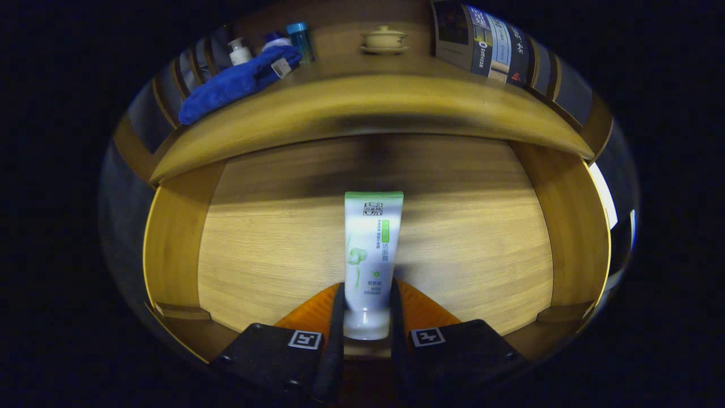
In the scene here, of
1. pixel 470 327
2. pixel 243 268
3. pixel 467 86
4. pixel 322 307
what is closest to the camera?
pixel 470 327

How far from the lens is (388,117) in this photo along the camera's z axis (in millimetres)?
111

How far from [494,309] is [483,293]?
0.026 metres

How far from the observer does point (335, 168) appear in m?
0.204

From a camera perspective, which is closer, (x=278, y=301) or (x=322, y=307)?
(x=322, y=307)

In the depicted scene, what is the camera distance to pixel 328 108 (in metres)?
0.115

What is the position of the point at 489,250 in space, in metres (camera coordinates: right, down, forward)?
(0.120, 0.044, 0.149)

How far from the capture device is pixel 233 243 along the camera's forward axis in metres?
0.174

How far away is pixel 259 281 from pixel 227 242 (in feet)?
0.239

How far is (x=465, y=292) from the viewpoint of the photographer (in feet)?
0.447

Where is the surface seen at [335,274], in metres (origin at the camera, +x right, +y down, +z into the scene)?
(-0.028, 0.064, 0.154)

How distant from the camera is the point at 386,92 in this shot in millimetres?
118

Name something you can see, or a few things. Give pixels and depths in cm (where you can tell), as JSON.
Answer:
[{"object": "drawer", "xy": [170, 249]}, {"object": "counter", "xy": [362, 108], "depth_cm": 11.1}, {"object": "saucer", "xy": [385, 51]}, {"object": "blue cloth", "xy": [238, 85]}]

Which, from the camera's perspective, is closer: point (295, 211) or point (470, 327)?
point (470, 327)

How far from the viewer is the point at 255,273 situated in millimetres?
159

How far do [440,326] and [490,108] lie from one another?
181 mm

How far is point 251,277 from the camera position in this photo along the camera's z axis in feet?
0.516

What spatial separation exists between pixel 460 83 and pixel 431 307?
0.226 metres
